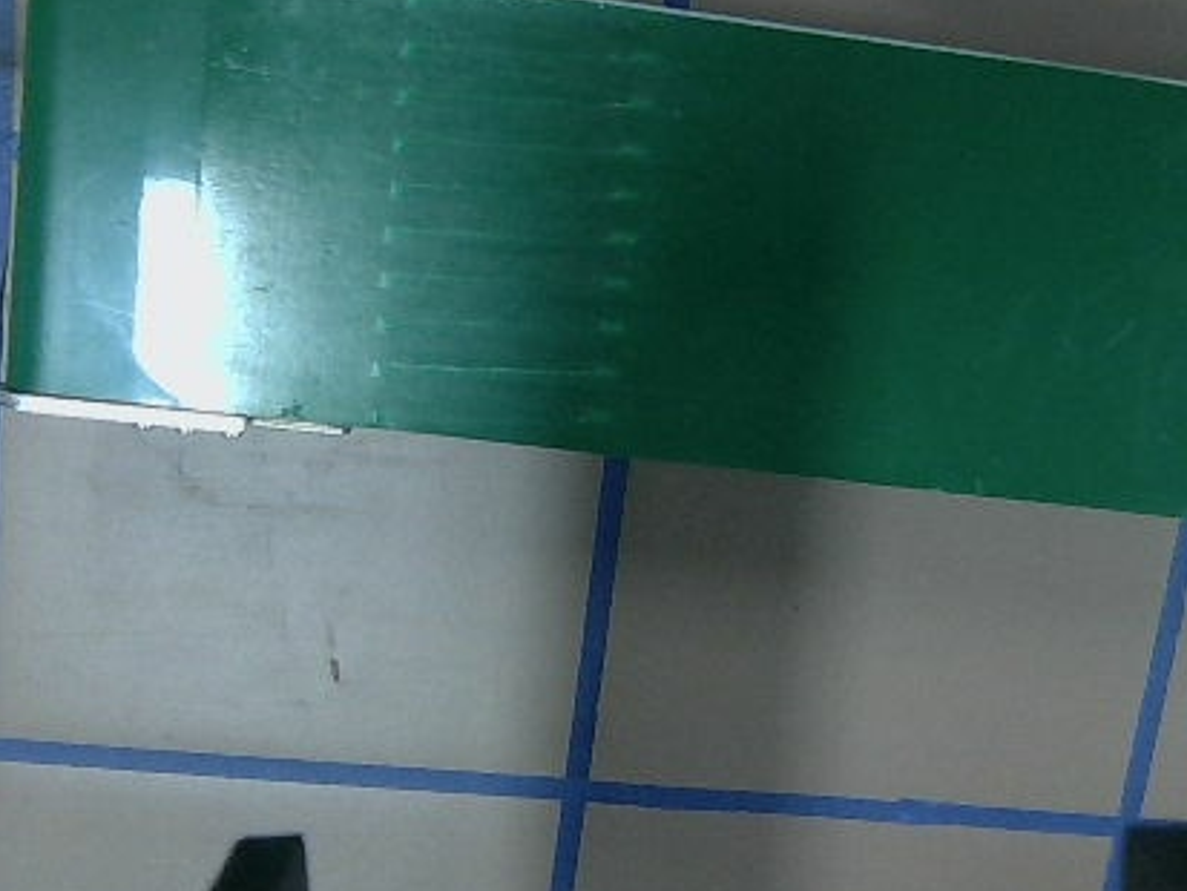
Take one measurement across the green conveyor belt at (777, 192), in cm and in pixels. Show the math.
True span ≈ 14.9 cm
Edges: (748, 467), (795, 30)
Span in the image = sqrt((795 - 748)^2 + (467 - 30)^2) = 440 px
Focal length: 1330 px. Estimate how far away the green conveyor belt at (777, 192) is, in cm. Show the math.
Distance from the camera = focal length * true span / span in the image = 1330 * 14.9 / 440 = 45.0 cm
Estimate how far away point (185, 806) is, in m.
0.543
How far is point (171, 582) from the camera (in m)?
0.526
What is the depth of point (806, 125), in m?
0.446
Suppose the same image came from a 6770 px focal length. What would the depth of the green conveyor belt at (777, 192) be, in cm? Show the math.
Distance from the camera = focal length * true span / span in the image = 6770 * 14.9 / 440 = 229.3 cm
